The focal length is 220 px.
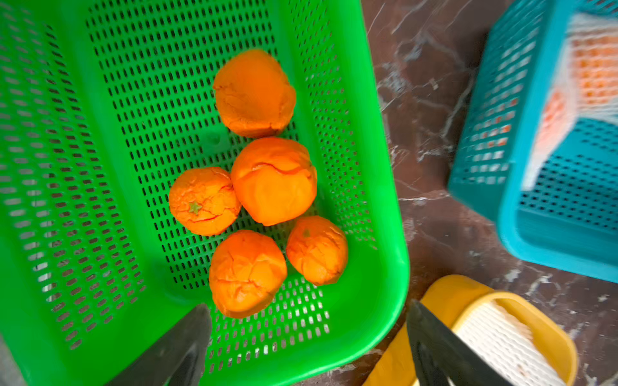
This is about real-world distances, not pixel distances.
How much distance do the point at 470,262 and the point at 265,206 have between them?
0.276 metres

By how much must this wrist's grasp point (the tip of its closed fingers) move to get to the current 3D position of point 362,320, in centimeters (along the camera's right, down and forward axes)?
(4.3, 4.4, 7.4)

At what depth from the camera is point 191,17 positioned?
213 millimetres

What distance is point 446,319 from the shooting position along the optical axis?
8.66 inches

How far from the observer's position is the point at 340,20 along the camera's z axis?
0.450 ft

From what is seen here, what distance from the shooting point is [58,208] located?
0.541 ft

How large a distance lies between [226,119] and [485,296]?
283mm

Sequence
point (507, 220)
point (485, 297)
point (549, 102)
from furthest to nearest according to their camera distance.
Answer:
point (485, 297) → point (549, 102) → point (507, 220)

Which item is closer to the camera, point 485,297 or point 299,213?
point 299,213

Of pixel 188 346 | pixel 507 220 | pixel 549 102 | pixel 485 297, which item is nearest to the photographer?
pixel 188 346

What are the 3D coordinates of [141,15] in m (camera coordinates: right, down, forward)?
(-0.158, -0.157, 0.205)

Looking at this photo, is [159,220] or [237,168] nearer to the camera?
[237,168]

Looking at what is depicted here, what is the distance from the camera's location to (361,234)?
186 mm

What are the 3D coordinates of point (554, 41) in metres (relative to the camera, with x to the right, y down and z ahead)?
(0.168, -0.096, 0.147)

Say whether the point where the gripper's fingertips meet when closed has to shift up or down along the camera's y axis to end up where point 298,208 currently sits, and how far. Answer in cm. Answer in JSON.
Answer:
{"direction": "up", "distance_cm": 3.8}

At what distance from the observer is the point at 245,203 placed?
174 mm

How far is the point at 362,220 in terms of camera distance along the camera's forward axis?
0.177 metres

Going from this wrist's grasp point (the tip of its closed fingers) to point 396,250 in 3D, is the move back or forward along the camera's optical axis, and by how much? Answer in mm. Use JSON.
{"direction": "forward", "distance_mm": 62}

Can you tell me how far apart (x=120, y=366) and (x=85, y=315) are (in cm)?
4.6

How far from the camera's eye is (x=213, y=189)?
0.180 m

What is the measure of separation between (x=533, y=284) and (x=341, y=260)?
0.299 m

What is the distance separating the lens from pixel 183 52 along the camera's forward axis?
0.211 meters

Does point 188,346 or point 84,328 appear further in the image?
point 84,328

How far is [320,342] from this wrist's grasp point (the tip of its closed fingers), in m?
0.096

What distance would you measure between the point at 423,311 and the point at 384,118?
207 mm

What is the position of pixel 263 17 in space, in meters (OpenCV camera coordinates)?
(-0.044, -0.163, 0.215)

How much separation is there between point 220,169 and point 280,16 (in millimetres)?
155
